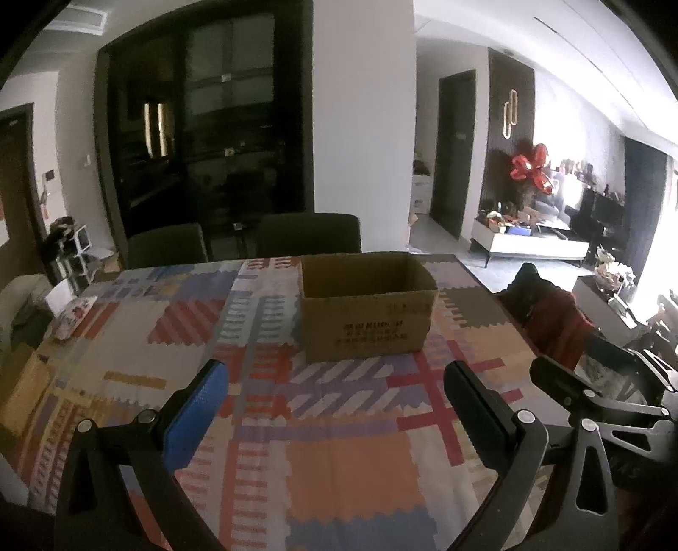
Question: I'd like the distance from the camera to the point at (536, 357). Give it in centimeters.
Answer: 45.1 centimeters.

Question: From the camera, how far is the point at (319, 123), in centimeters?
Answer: 122.9 centimeters.

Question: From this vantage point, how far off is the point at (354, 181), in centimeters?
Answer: 144.3 centimeters.

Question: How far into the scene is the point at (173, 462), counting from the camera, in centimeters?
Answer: 5.8 centimeters.

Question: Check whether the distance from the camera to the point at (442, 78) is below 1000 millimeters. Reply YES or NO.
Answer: NO.

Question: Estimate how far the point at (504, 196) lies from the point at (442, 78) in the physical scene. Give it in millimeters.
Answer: 1881 millimeters.

